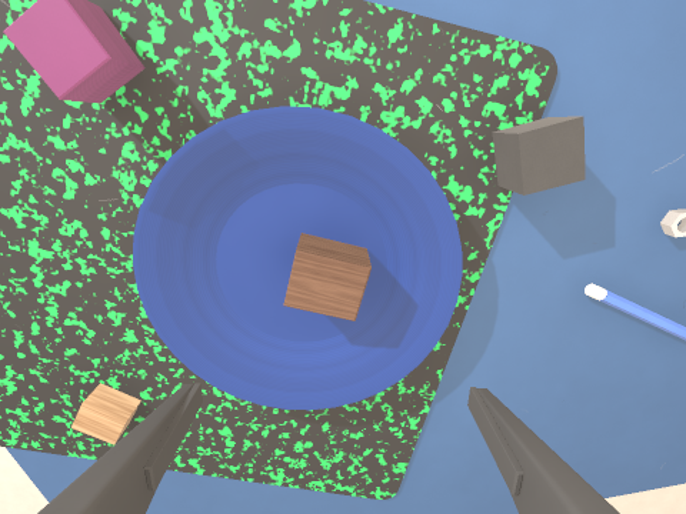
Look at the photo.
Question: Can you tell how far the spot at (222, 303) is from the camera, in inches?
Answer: Close to 9.6 inches.

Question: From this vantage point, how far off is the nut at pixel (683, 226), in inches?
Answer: Approximately 9.3 inches.

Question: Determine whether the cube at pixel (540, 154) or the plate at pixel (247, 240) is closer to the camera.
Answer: The cube is nearer.

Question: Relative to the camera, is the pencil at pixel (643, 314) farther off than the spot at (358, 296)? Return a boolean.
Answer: true

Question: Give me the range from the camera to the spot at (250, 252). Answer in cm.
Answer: Approximately 23.3 centimetres.

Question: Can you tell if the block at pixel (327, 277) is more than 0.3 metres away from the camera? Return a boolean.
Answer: false

